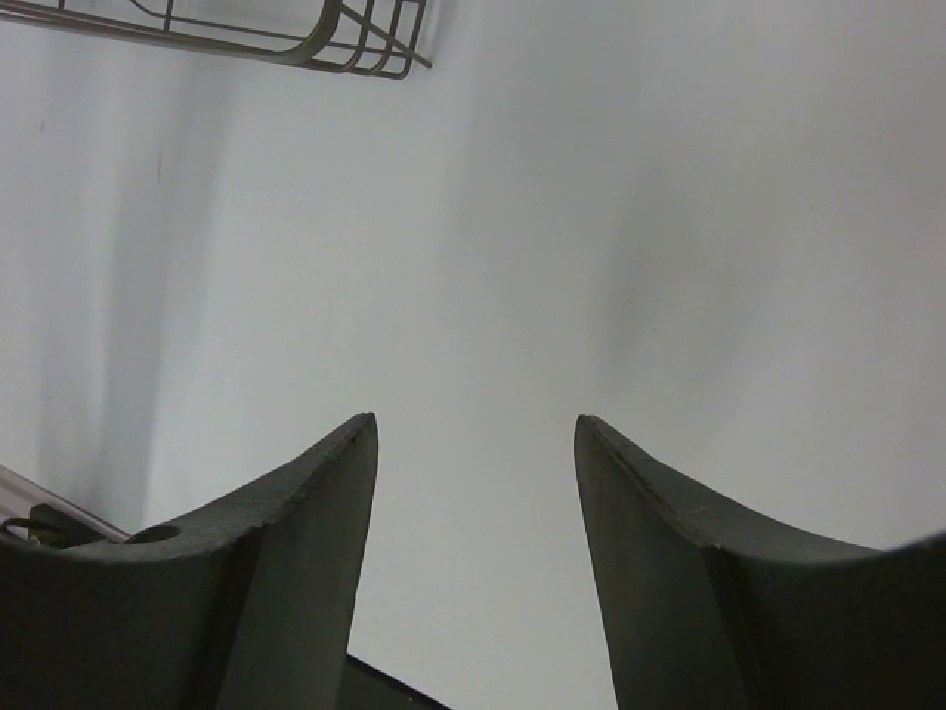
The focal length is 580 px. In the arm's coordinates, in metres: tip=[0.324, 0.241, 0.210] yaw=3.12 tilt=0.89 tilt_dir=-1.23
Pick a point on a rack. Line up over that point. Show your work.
Rack: at (365, 33)
Going straight down, the gripper lands at: (613, 365)
Gap right in the image ~ -0.110 m
Gap up in the image ~ 0.168 m
Image right, in the arm's axes = (cos(yaw), sin(yaw)) = (cos(3.12), sin(3.12)) = (-1.000, 0.022)
Image up, in the arm's axes = (-sin(yaw), cos(yaw)) = (-0.022, -1.000)
Move = gap right * image right + gap up * image up = -0.110 * (-1.000, 0.022) + 0.168 * (-0.022, -1.000) = (0.106, -0.170) m
Goal = tip + move = (0.324, 0.241) + (0.106, -0.170) = (0.430, 0.071) m
Length of the move = sqrt(0.106**2 + (-0.170)**2) = 0.200 m
Lined up already (within 0.02 m)? 0.200 >= 0.02, so no
